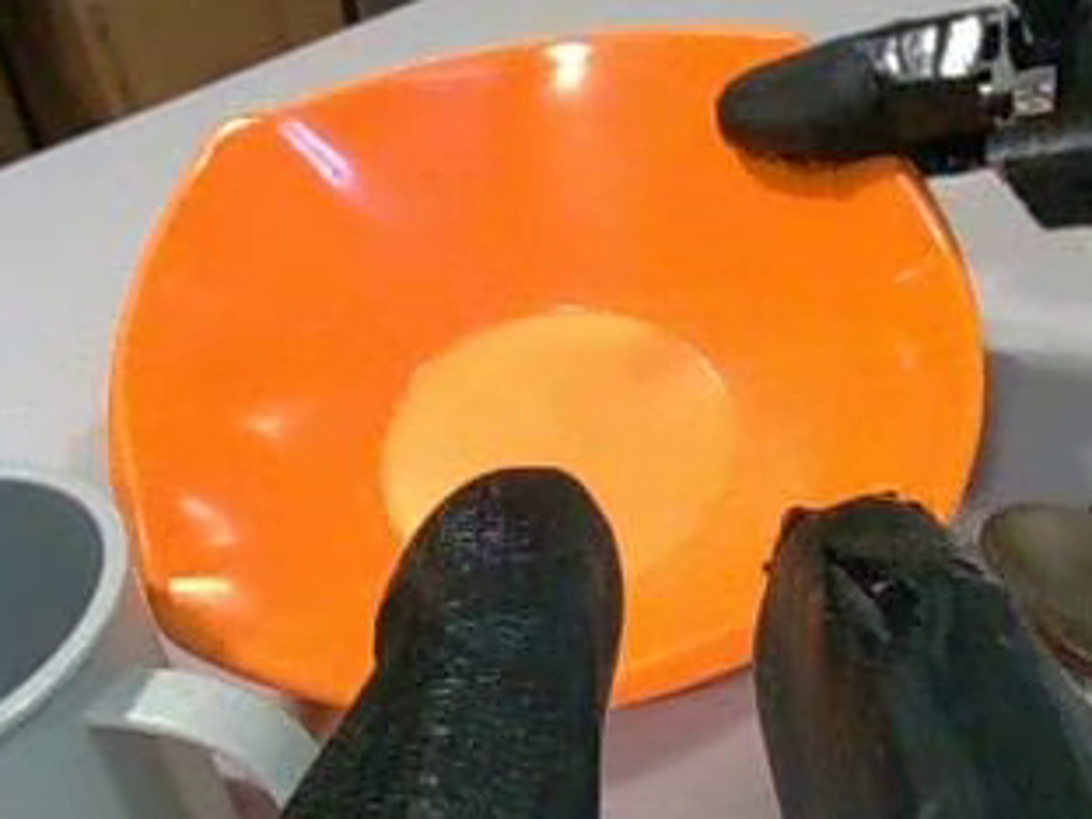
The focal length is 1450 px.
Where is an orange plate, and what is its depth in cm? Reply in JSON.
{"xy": [435, 274], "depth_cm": 39.3}
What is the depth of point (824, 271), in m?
0.356
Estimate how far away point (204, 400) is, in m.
0.344
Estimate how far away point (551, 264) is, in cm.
39.4
